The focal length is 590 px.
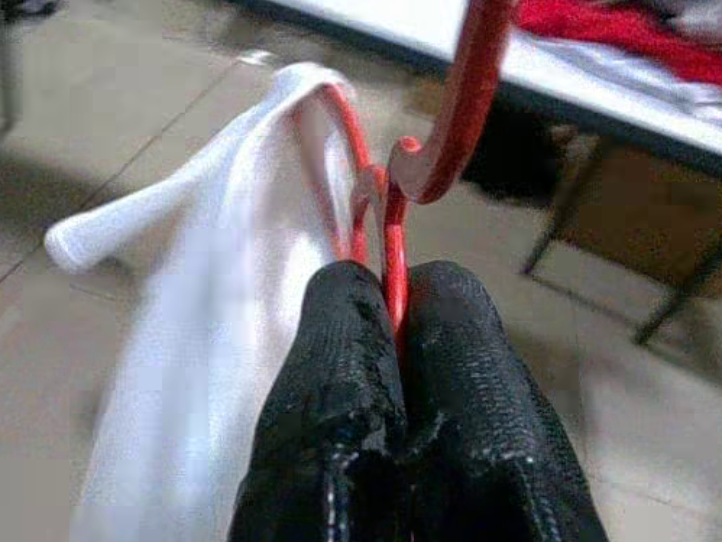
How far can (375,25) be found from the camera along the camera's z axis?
15.60 inches

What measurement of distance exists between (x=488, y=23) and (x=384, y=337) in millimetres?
37

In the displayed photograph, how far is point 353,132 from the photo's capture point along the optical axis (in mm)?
136

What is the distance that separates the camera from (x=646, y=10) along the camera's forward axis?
1.627 ft

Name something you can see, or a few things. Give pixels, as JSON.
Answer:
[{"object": "red hanger", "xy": [395, 216]}]

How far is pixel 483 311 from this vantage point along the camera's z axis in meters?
0.08

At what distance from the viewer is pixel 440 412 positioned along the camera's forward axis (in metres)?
0.06

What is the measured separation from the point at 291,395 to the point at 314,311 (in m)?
0.01

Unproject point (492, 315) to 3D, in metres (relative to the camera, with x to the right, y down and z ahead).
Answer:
(0.017, 0.006, 0.077)

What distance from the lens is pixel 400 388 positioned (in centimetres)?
6.6

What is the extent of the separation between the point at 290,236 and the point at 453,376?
86mm

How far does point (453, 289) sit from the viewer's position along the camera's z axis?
0.08 m

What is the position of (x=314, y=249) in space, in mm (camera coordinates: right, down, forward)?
(-12, -5, 143)

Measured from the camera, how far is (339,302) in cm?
7.5

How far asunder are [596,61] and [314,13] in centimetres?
22.9
